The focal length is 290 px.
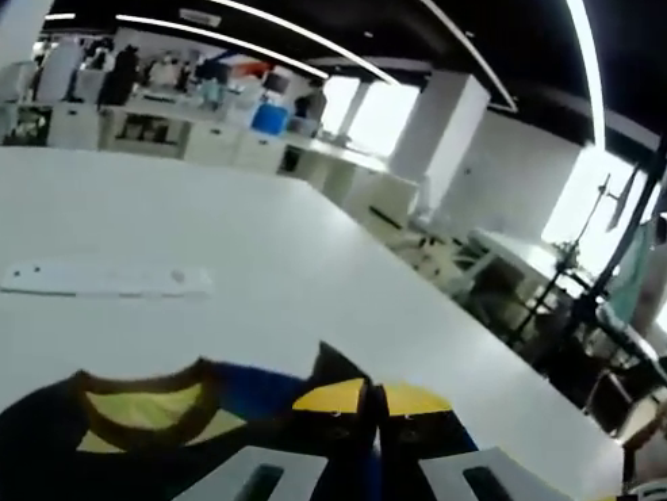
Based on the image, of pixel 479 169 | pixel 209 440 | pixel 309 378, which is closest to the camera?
pixel 209 440

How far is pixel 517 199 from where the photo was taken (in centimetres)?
382.5

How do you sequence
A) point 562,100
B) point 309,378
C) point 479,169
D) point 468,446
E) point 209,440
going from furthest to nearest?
point 479,169
point 562,100
point 309,378
point 209,440
point 468,446

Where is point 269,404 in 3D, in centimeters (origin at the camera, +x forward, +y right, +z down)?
(21.2, -5.6, 12.6)

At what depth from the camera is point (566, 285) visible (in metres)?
1.370

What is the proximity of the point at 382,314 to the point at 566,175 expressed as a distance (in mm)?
4634

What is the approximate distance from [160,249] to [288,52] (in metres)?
6.564

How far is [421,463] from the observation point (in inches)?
2.25

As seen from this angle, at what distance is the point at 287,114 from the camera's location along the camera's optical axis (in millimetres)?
2244

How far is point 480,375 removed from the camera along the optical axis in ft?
1.120

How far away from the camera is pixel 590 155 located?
2.873 meters

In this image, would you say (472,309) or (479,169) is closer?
(472,309)

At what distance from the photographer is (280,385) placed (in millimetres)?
234

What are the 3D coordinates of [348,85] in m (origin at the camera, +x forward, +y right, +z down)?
(5.493, 0.224, -3.548)

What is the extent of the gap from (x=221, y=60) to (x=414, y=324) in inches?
245.01

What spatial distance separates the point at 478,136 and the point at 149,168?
16.922 ft

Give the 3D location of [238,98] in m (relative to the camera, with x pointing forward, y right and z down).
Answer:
(1.885, -0.747, -1.146)

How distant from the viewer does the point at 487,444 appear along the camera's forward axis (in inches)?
8.87

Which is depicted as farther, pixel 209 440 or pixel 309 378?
pixel 309 378

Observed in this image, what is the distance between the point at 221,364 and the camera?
0.226 metres

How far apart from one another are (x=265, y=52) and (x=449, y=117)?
4060 millimetres

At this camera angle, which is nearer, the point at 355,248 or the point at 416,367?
the point at 416,367

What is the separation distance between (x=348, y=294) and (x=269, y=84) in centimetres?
501.0
